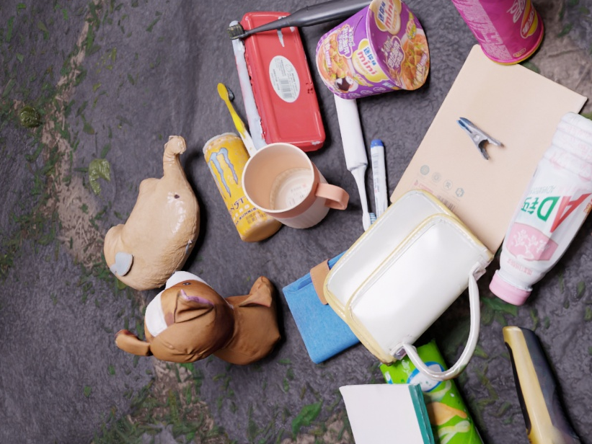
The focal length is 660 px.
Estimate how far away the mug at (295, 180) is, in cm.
79.1
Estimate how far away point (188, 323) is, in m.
0.73
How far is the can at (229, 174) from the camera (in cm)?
88.0
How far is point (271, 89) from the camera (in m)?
0.83
